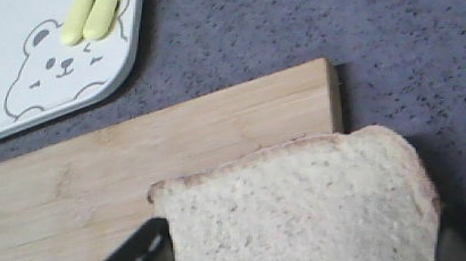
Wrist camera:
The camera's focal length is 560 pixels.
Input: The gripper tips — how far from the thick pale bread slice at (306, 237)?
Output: 0.124 meters
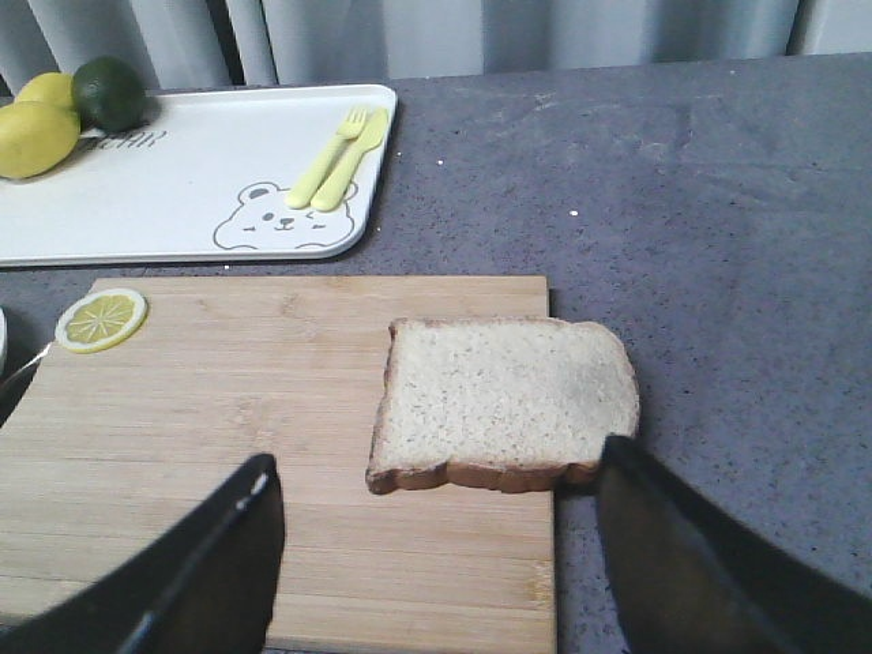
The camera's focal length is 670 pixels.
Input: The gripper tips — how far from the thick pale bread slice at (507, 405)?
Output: 0.244 meters
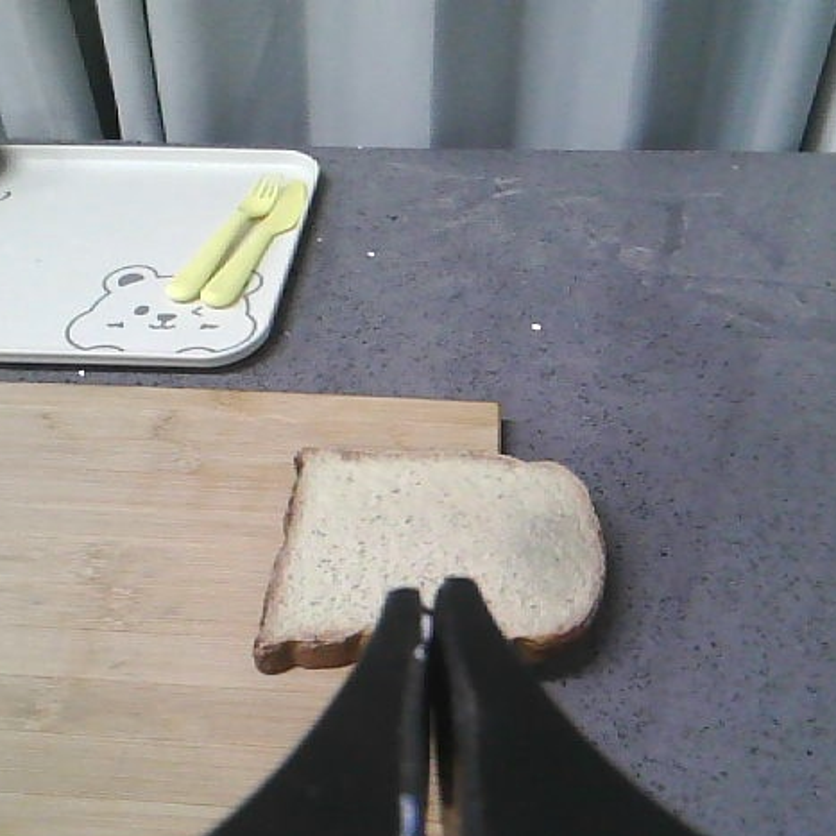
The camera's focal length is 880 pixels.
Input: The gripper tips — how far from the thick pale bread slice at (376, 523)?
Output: 0.270 meters
